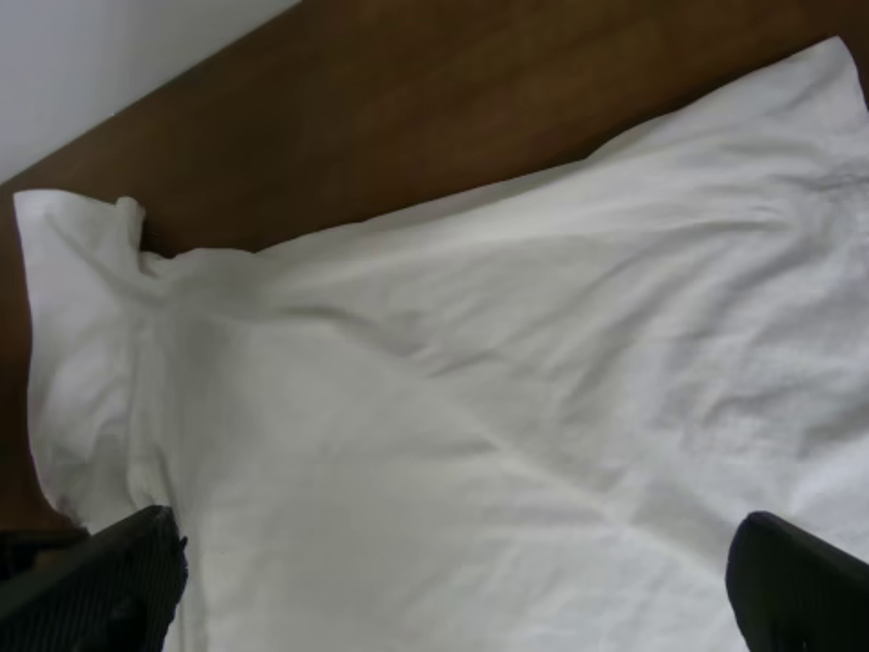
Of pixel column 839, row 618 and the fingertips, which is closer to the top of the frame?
the fingertips
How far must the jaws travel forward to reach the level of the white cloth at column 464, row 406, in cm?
roughly 21 cm
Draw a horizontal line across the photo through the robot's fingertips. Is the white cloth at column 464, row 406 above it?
yes
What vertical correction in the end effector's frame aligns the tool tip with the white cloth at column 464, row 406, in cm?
11 cm down
